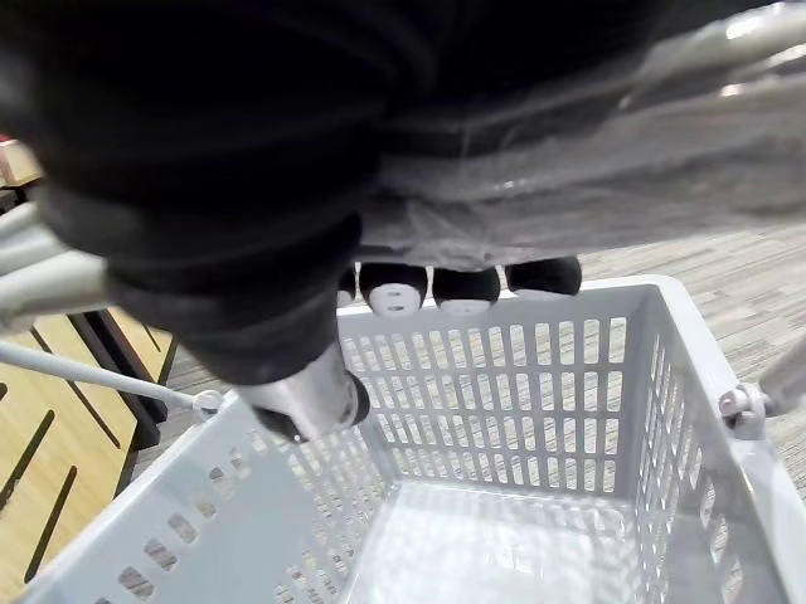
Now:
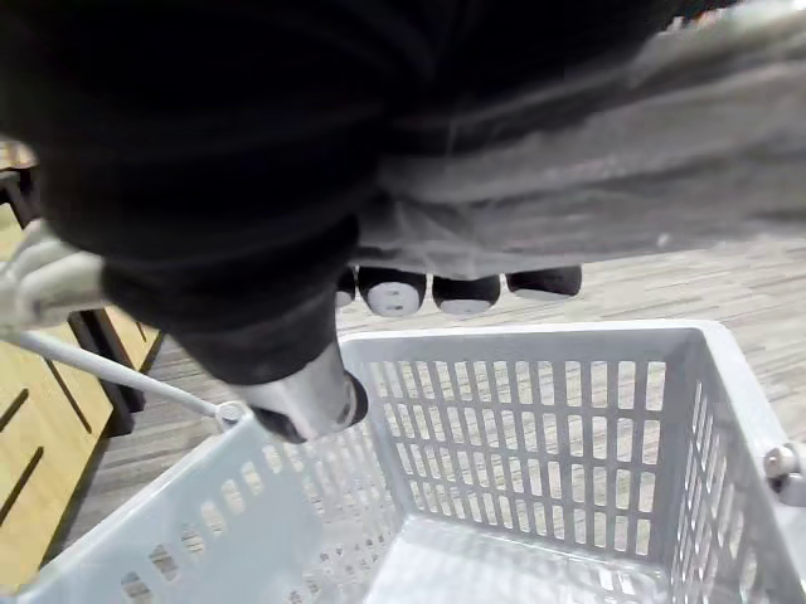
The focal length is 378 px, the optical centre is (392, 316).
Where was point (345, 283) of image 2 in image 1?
on the gripper
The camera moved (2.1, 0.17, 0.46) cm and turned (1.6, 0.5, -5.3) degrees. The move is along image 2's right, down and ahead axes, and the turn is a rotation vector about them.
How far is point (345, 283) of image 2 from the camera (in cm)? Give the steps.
Match in image 1: it moves with the camera, so can't triangulate
Estimated depth ≈ 12.5 cm
